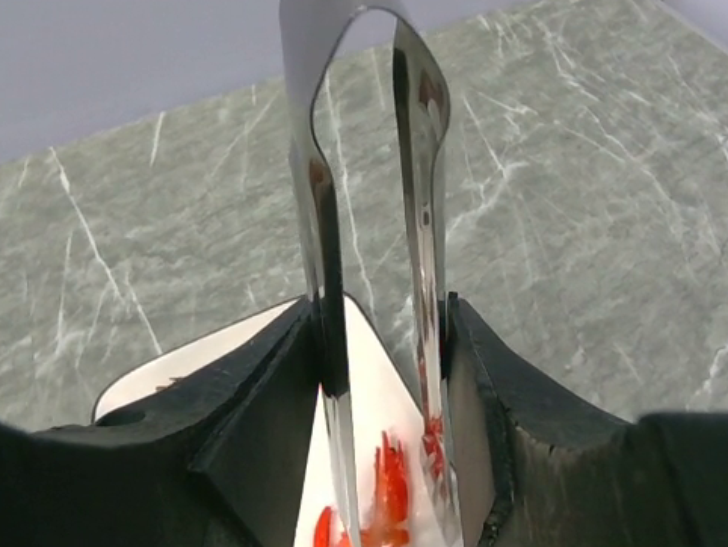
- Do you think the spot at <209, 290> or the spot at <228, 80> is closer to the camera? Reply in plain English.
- Of the two, the spot at <209, 290> and the spot at <228, 80>, the one nearest the camera is the spot at <209, 290>.
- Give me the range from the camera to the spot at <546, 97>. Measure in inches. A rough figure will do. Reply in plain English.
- From the lens, the spot at <546, 97> is about 19 in away.
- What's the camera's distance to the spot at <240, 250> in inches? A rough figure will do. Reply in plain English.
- The camera is separated from the spot at <240, 250> by 16 in.
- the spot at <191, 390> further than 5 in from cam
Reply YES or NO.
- NO
